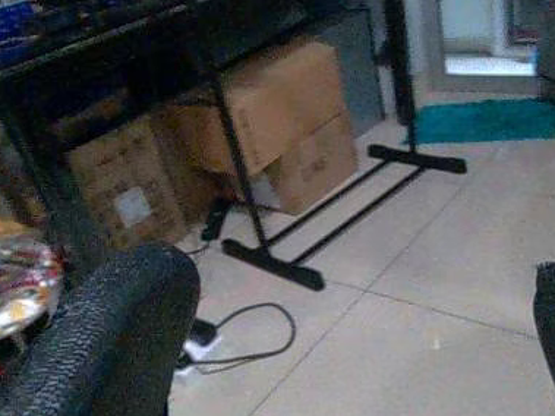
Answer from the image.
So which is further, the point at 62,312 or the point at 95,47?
The point at 95,47
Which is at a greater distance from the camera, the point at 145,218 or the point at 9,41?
The point at 145,218
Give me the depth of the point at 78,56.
114.0 centimetres
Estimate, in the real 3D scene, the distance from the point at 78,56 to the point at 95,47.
4.0 centimetres
